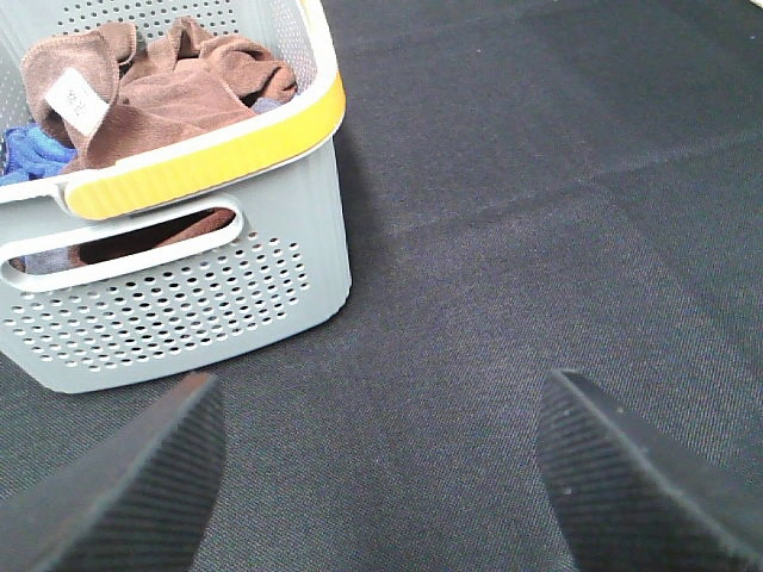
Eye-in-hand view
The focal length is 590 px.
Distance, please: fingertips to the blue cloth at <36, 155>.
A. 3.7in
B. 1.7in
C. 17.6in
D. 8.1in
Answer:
C.
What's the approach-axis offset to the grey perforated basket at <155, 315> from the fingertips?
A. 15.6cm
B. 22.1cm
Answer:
B.
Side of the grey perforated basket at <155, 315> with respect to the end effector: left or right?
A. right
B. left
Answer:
B.
